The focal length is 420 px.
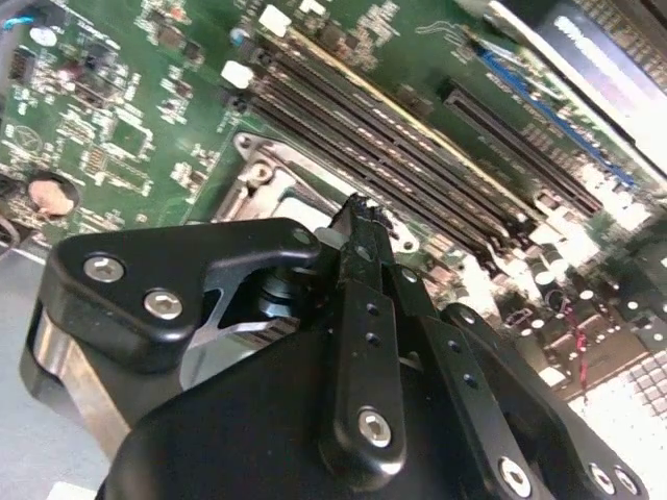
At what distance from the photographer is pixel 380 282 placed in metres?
0.111

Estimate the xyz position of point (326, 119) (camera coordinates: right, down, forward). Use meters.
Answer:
(-0.002, -0.054, 0.173)

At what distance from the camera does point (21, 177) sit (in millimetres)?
201

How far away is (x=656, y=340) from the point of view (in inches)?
7.72

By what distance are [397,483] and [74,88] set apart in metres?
0.193

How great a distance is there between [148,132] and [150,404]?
15.2cm

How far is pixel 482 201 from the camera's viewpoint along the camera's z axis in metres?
0.190

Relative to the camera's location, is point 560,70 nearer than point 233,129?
Yes

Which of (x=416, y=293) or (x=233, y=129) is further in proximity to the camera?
(x=233, y=129)

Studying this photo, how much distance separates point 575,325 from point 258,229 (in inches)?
7.58

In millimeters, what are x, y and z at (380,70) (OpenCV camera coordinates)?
(20, -71, 165)

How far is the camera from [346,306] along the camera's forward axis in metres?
0.087

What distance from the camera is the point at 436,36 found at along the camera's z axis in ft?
0.514

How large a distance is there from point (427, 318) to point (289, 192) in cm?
11.1

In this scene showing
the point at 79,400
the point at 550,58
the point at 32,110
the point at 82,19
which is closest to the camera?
the point at 79,400

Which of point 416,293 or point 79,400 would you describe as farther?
point 416,293

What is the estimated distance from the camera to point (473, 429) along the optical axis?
6.9 centimetres

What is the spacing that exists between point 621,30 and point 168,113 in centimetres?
18.3

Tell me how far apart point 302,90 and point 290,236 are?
0.279 feet

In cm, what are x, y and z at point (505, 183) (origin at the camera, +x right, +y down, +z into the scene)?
(8.0, -2.9, 18.9)

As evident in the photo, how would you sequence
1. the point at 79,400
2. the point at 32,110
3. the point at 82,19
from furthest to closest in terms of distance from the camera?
the point at 32,110
the point at 82,19
the point at 79,400

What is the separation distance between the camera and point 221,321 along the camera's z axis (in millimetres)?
100

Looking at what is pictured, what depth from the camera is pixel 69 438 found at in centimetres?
17.4
